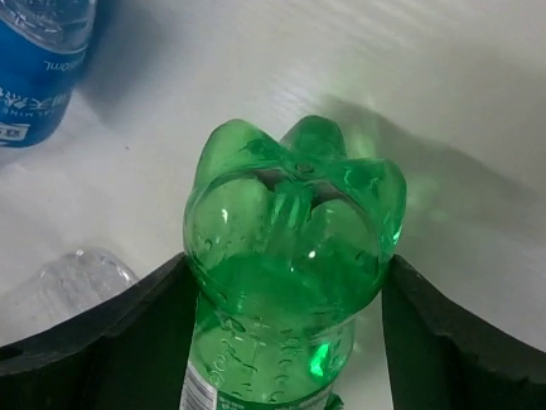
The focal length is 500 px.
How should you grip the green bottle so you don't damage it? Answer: Use a gentle but steady grip, because the thin plastic can dent or slip.
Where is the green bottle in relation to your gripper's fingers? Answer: The green bottle is between the two dark gripper fingers.
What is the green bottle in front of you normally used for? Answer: Holding a drink
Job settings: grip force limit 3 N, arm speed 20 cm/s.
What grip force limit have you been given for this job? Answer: 3 N
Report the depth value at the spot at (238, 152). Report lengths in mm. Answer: Looks like 133 mm.
